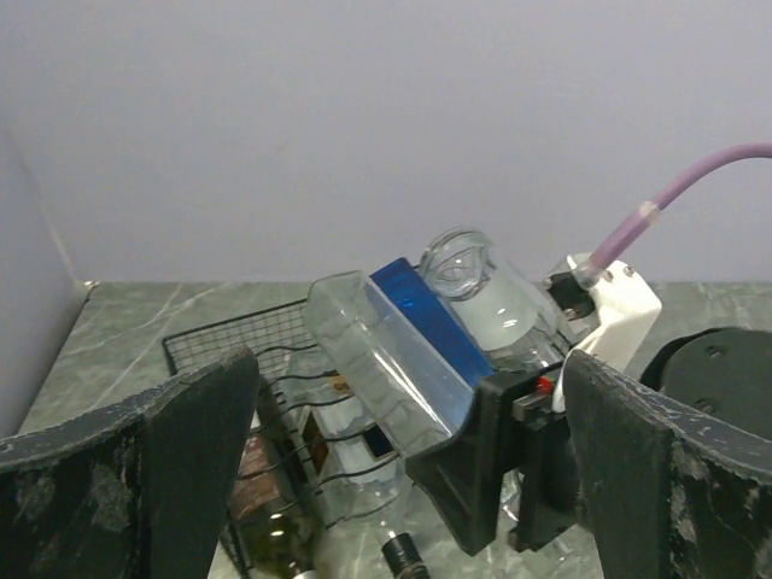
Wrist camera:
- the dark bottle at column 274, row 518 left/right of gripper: Left
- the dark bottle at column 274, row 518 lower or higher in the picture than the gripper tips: Lower
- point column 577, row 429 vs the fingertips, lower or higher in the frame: Lower
